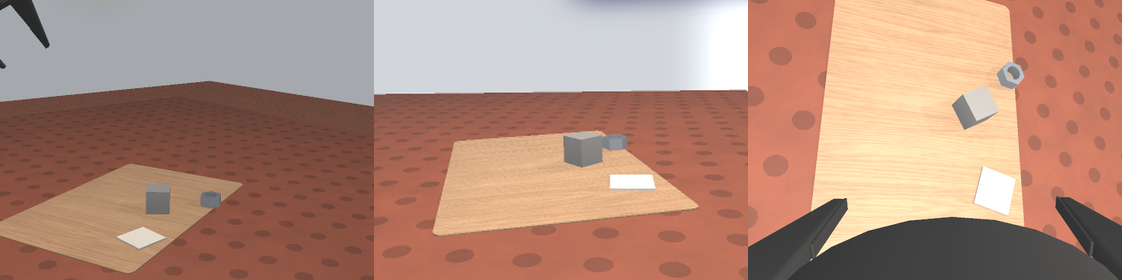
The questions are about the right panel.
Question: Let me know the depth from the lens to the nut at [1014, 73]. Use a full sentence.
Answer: In camera coordinates, the nut at [1014, 73] has a depth of 46.5 centimetres.

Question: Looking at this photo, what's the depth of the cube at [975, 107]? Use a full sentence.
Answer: In this image, the depth of the cube at [975, 107] is roughly 39.0 centimetres.

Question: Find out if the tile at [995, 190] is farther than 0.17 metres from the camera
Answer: Yes

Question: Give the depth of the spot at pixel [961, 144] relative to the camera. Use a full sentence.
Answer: The estimated depth of the spot at pixel [961, 144] from the camera is 41.3 centimetres.

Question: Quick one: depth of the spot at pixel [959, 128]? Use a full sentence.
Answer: The camera is separated from the spot at pixel [959, 128] by 41.9 centimetres.

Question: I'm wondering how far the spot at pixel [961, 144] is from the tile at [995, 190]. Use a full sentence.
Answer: The vector from the tile at [995, 190] to the spot at pixel [961, 144] has a length of 7.4 centimetres.

